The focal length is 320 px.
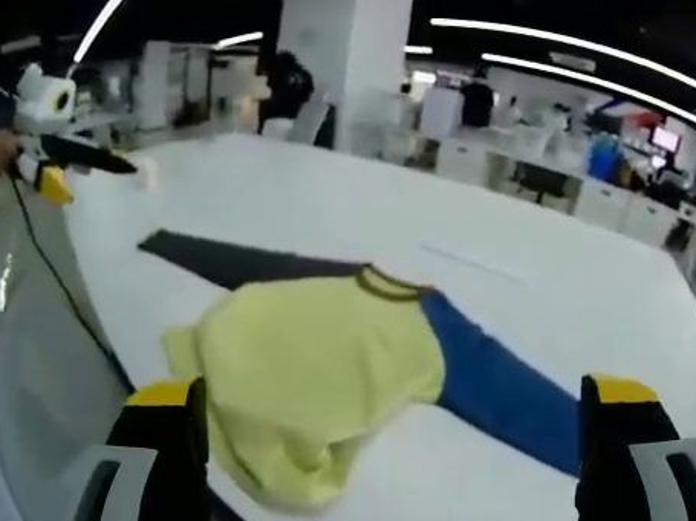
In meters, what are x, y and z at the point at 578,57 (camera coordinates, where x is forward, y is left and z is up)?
(3.905, -4.087, 3.702)

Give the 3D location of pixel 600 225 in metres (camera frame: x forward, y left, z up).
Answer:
(1.809, -1.799, 0.229)

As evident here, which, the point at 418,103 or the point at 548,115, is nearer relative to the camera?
the point at 418,103

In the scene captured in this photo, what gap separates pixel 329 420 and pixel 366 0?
11.146ft

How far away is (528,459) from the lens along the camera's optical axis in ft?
0.823

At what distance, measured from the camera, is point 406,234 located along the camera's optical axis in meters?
0.713

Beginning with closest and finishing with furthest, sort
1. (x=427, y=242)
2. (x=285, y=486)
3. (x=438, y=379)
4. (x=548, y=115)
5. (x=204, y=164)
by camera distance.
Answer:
(x=285, y=486) → (x=438, y=379) → (x=427, y=242) → (x=204, y=164) → (x=548, y=115)

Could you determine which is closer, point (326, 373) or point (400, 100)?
point (326, 373)

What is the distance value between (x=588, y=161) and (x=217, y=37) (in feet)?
20.915

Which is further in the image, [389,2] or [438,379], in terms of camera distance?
[389,2]

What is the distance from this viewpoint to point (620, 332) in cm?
41.0

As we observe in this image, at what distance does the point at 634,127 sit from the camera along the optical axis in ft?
12.679

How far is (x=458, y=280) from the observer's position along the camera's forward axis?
0.556m

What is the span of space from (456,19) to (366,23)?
2515 mm

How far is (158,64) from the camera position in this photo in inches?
177.80

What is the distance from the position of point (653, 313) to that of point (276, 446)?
725 millimetres

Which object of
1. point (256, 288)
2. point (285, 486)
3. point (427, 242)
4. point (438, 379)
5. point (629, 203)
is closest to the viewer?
point (285, 486)

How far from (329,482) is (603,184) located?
7.988 ft

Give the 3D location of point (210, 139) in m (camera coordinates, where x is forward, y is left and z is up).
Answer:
(1.695, 0.827, 0.685)

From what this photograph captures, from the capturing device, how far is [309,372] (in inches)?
14.11

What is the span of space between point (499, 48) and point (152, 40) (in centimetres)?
662.4

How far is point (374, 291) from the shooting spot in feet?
1.683

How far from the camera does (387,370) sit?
1.185 ft
